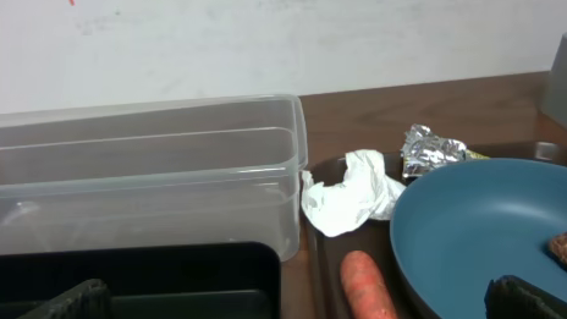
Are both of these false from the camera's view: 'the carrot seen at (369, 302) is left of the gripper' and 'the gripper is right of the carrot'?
Yes.
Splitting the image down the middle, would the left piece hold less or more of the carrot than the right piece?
Less.
